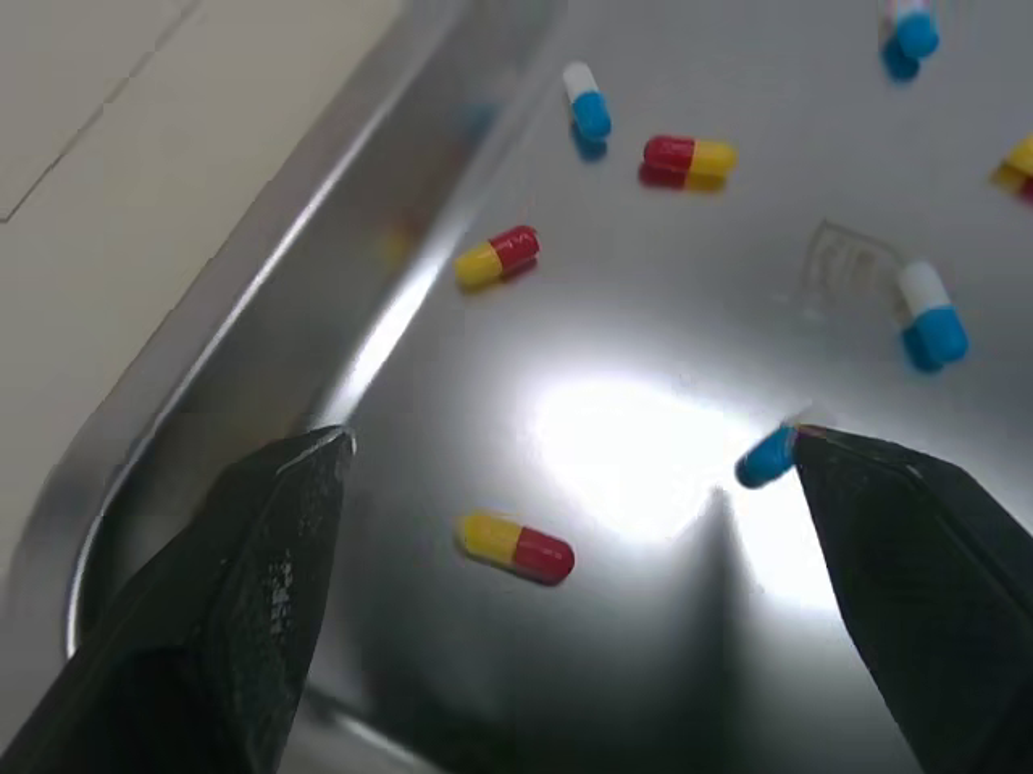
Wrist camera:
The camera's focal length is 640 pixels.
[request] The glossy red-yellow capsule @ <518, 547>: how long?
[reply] 2.1 centimetres
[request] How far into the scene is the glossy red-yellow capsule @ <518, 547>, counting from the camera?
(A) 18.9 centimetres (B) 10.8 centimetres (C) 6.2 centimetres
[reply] B
